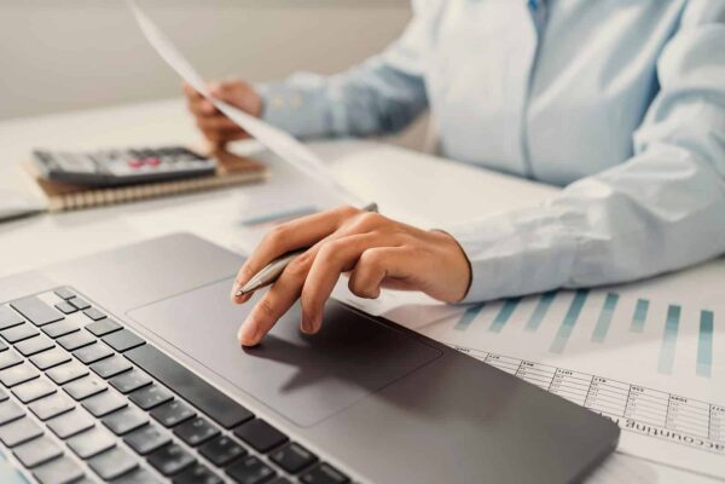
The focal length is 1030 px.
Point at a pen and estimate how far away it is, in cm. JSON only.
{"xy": [279, 265], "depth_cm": 58.5}
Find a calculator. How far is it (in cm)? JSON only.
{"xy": [122, 166], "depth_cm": 81.5}
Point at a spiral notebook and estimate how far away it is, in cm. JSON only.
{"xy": [151, 190], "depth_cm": 81.3}
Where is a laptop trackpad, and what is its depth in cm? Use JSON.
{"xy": [288, 351], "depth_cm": 55.1}
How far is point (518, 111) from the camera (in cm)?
89.8
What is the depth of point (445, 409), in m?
0.503
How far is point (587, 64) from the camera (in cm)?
83.5
